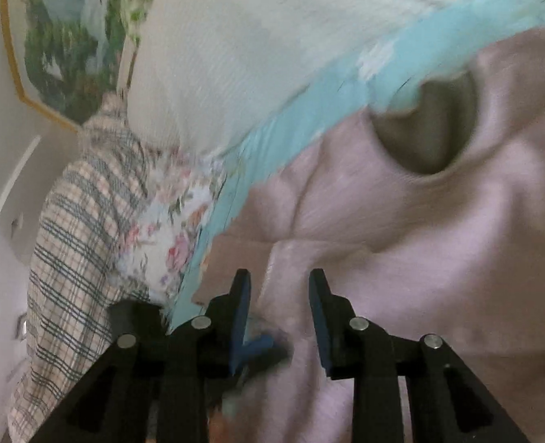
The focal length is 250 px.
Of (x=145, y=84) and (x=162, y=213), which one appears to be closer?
(x=145, y=84)

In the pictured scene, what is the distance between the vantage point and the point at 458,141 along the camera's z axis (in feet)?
0.438

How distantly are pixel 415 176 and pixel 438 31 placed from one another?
17.7 centimetres

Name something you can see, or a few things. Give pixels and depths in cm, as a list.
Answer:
- floral cloth (167, 229): 63.5 cm
- plaid blanket (77, 249): 50.1 cm

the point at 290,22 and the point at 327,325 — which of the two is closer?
the point at 327,325

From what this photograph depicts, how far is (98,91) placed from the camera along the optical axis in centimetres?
79.2

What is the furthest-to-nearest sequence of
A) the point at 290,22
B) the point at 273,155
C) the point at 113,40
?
the point at 113,40 > the point at 273,155 > the point at 290,22

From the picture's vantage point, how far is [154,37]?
356 millimetres

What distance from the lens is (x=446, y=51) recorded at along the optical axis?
15.6 cm

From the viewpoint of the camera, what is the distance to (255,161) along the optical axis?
0.471m

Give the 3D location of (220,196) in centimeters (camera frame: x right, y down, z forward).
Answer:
(-13.0, -6.2, 61.8)

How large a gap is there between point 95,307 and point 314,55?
0.731 meters

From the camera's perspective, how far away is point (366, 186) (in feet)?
0.674

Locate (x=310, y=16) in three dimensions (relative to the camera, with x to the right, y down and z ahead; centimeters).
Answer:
(5.5, -30.5, 28.2)

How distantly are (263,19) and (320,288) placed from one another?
400 millimetres

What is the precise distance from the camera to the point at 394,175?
0.597 ft

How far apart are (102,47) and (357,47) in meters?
0.870

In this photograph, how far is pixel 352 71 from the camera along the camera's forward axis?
0.272m
